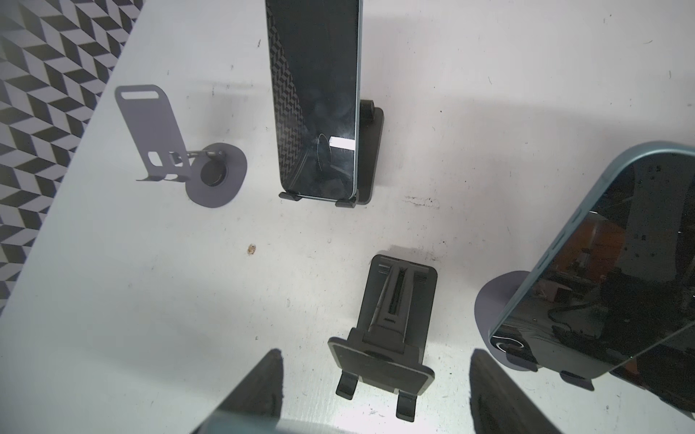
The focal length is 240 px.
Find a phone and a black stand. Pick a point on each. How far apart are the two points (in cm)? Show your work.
Phone: pixel (315, 29), depth ≈ 16.6 cm
Black stand: pixel (380, 354), depth ≈ 15.2 cm
Gap across the image ≈ 20.8 cm
Depth gap = 16.6 - 15.2 = 1.4 cm
Straight-line distance = √(gap across the image² + depth gap²) = √(20.8² + 1.4²) = 20.8 cm
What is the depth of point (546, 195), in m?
0.251
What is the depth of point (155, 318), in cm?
28.5
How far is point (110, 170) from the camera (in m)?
0.345
